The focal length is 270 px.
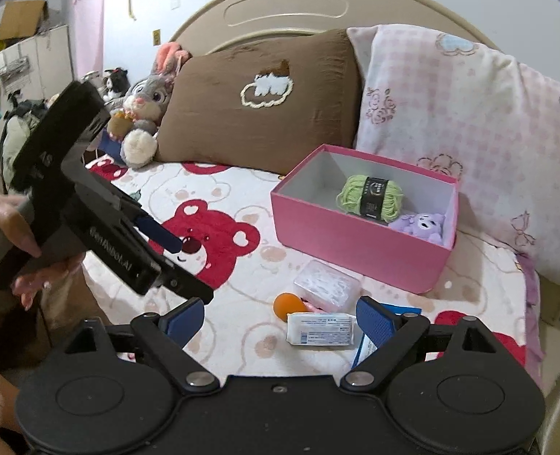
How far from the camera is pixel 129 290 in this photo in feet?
1.36

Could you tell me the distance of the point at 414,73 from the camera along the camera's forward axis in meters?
0.39

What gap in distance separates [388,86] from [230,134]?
1.317ft

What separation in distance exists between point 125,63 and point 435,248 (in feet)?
5.98

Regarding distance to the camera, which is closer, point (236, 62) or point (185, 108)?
point (236, 62)

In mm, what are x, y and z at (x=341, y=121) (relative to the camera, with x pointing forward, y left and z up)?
(530, -129, 222)

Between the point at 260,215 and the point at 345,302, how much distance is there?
26.5 centimetres

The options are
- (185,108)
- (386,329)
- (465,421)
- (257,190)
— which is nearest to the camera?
(465,421)

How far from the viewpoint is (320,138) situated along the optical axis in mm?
549

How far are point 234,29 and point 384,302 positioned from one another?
0.82 meters

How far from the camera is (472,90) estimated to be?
334mm

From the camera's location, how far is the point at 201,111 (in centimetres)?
68.8

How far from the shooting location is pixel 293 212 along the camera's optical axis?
1.349ft

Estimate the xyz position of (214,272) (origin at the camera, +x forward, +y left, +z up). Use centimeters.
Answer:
(44.9, 11.1, -7.5)

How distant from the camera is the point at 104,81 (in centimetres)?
130.4

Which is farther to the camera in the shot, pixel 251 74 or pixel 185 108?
pixel 185 108

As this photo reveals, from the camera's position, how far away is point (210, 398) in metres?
0.05

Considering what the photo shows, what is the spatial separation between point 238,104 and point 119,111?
1.451ft

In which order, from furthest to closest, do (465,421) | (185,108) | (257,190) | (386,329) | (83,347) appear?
(185,108)
(257,190)
(386,329)
(83,347)
(465,421)

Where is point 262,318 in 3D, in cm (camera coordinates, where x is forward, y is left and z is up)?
(37.8, 2.6, -13.1)

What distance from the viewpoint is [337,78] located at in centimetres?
48.7

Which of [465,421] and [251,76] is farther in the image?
[251,76]

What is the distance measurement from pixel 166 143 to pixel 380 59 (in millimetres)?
647
